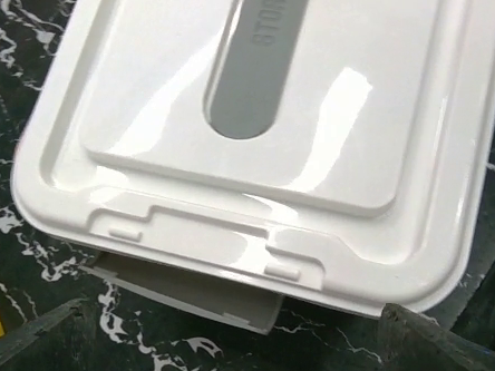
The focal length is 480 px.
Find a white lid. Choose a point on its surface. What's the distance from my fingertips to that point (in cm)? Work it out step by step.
Where the fingertips would meet: at (234, 311), depth ≈ 14.9 cm
White lid: at (255, 144), depth ≈ 21.7 cm
Ahead = object depth − fingertip depth = 21.7 − 14.9 = 6.8 cm
Right of the fingertips ≈ 0.9 cm
Down from the fingertips ≈ -6.7 cm
Straight-line distance = √(ahead² + right² + down²) = √(6.8² + 0.9² + (-6.7)²) = 9.6 cm
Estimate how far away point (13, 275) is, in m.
0.40
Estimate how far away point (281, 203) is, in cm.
21.1
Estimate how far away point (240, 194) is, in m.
0.21
